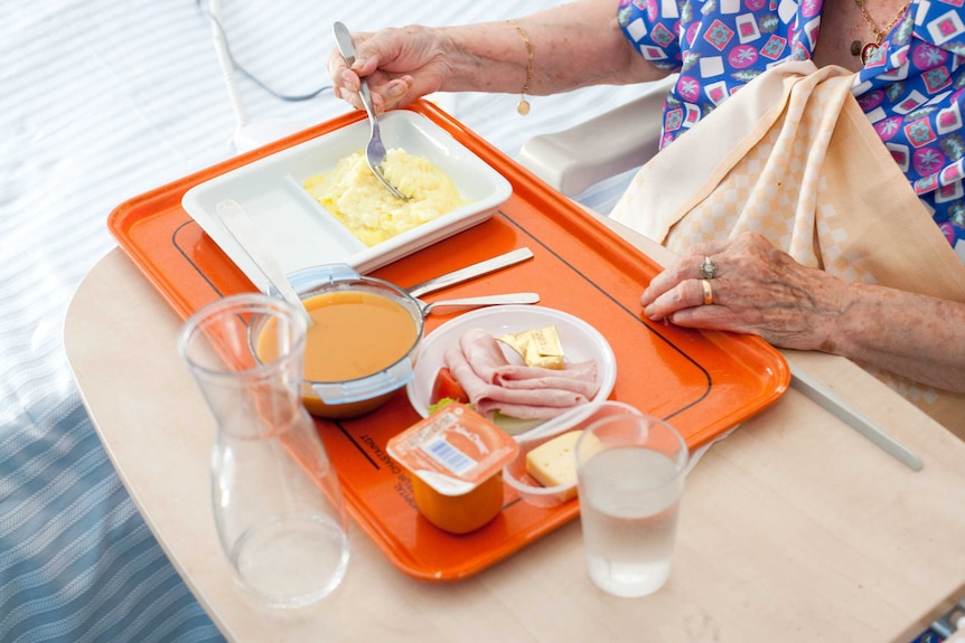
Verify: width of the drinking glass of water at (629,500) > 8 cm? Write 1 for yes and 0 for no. 0
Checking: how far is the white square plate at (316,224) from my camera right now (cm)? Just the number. 114.9
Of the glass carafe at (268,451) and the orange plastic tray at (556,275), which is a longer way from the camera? orange plastic tray
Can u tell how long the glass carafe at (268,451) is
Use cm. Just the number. 18.1
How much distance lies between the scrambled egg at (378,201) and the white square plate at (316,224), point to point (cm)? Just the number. 5.0
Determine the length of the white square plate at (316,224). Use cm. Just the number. 23.2
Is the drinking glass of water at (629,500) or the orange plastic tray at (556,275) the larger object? orange plastic tray
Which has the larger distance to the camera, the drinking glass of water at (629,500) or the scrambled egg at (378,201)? scrambled egg
